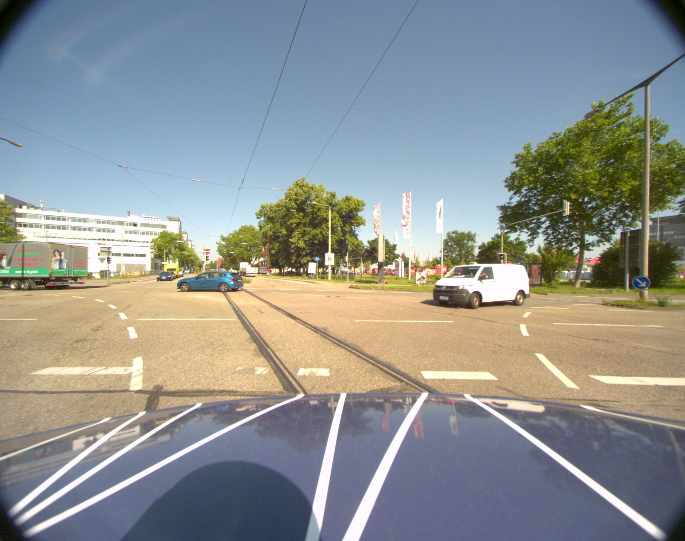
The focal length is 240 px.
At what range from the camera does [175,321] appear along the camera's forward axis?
7733 mm

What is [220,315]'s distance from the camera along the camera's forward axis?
8713 millimetres

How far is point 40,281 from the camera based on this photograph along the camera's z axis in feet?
61.8

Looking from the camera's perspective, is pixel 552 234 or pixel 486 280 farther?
pixel 552 234

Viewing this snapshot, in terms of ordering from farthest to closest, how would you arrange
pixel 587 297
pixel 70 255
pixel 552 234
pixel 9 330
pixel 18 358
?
pixel 552 234 > pixel 70 255 > pixel 587 297 > pixel 9 330 > pixel 18 358

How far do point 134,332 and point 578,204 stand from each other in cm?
2705

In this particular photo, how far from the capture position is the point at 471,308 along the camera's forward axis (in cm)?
1014

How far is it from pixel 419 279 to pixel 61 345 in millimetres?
23559

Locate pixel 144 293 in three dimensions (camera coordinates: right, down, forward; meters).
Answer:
(-13.23, 1.38, 15.98)

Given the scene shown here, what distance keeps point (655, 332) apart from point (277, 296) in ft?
51.5

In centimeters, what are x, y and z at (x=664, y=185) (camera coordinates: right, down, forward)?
(1931, -530, 1448)

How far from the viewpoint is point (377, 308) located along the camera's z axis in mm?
11406

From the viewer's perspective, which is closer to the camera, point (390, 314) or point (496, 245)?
point (390, 314)

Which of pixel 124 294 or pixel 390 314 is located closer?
pixel 390 314

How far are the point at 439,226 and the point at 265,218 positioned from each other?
5126 cm

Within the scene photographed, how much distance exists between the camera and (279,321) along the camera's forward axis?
7776 mm

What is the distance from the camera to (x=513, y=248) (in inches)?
1299

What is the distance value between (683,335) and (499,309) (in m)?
5.02

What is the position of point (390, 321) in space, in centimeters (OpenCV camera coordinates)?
(164, 169, 842)

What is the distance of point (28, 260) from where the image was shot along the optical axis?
61.3 ft

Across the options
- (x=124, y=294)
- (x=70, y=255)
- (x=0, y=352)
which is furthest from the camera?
(x=70, y=255)

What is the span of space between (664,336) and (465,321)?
5097mm

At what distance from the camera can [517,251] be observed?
32.1 metres
